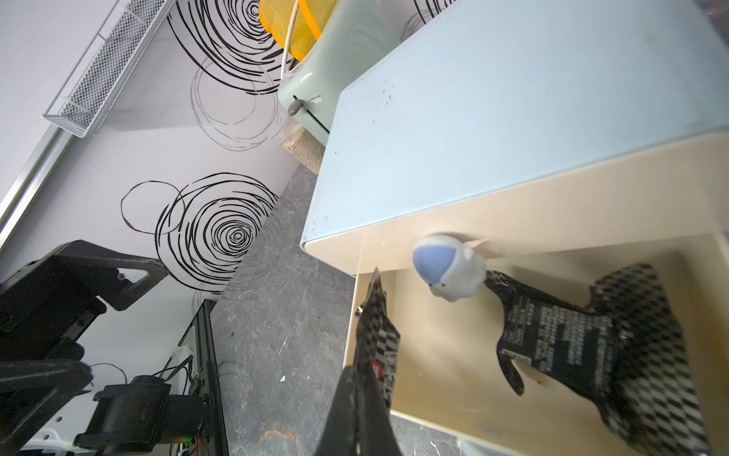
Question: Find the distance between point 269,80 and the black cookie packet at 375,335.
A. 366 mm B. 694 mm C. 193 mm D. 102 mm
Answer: B

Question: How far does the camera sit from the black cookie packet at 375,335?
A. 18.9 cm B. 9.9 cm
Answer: B

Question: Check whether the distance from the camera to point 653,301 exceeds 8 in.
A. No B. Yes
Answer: A

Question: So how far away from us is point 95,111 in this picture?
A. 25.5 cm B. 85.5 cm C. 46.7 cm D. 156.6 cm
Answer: C

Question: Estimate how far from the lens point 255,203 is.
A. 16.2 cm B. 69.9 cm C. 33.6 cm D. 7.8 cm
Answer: B

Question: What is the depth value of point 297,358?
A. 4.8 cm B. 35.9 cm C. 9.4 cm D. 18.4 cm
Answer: B

